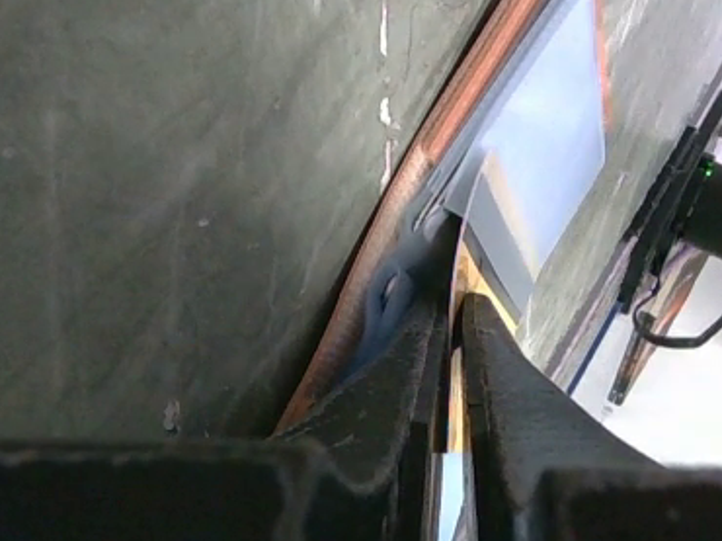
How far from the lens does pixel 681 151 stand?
18.98 inches

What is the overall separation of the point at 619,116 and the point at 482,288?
0.444ft

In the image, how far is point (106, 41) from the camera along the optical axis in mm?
66

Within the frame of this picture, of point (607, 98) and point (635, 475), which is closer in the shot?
point (635, 475)

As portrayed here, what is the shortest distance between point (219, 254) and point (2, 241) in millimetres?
30

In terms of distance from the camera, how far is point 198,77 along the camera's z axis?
77mm

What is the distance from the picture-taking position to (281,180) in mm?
98

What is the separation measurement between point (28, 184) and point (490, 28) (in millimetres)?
86

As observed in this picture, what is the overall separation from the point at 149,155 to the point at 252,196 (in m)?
0.019

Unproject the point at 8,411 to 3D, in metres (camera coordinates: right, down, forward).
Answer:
(-0.032, 0.013, 0.076)

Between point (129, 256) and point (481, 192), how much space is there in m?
0.081

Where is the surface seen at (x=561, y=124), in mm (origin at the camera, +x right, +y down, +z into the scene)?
(46, -34, 170)

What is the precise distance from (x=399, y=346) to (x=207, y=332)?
0.027m

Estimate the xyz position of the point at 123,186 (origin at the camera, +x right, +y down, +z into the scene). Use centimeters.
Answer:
(-2.2, -0.8, 7.5)

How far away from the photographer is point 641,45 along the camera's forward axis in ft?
0.797

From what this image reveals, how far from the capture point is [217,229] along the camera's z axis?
91mm

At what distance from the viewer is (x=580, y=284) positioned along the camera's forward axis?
0.336 meters

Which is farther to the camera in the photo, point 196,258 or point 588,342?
point 588,342

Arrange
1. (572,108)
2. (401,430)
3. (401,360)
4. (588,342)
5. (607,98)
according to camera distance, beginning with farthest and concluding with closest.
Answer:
1. (588,342)
2. (607,98)
3. (572,108)
4. (401,360)
5. (401,430)

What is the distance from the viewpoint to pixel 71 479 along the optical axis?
0.118 feet

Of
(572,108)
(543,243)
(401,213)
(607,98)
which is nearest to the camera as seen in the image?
(401,213)

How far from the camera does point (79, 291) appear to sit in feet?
0.252

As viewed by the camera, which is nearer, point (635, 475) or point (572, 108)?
point (635, 475)
